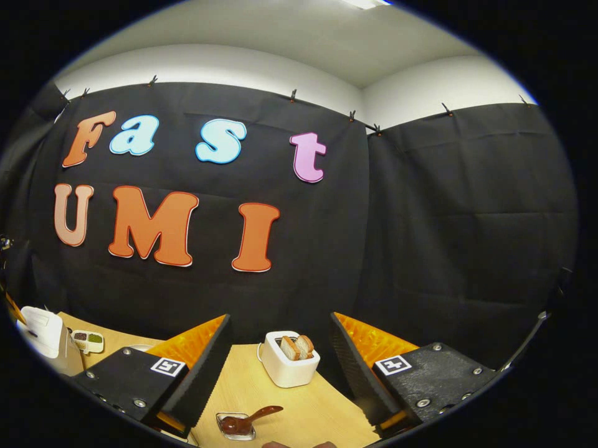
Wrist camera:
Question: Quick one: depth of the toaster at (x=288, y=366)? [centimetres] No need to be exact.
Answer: It's roughly 41 centimetres from the lens.

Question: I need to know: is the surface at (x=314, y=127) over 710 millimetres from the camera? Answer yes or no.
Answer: yes

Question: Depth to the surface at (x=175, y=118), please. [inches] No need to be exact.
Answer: It's roughly 25 inches from the lens.

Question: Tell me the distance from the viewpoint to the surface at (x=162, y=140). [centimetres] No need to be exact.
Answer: Its depth is about 61 centimetres.

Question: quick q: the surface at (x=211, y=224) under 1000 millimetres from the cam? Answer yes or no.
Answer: yes

